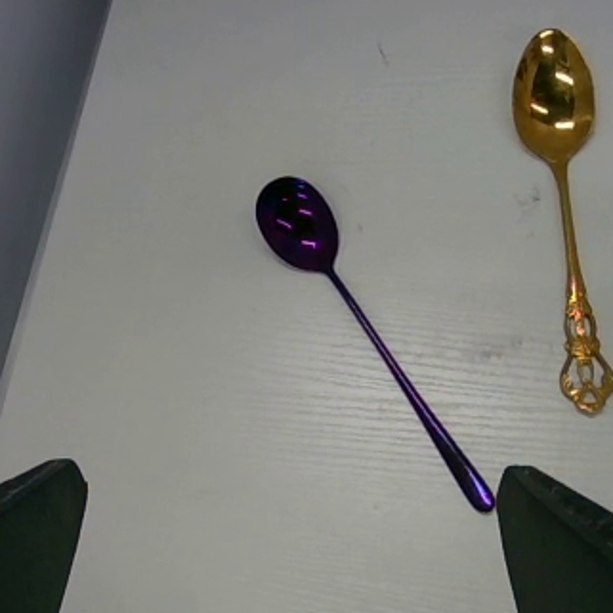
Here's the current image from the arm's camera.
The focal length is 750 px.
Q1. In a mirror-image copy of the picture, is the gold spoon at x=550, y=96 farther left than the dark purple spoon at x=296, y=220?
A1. yes

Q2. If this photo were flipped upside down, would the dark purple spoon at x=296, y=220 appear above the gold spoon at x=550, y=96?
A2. yes

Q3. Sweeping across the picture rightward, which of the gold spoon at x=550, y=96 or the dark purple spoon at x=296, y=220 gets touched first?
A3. the dark purple spoon

